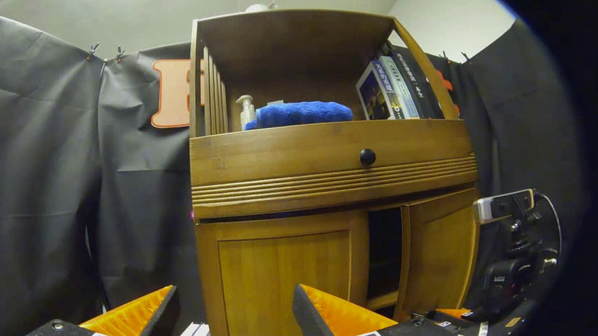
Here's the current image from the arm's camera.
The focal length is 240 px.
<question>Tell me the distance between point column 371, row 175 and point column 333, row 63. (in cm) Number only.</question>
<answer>55.4</answer>
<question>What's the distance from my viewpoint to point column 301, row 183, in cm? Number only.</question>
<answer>33.6</answer>
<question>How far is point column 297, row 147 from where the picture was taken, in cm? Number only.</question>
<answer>34.4</answer>
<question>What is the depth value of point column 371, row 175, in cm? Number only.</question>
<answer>35.0</answer>
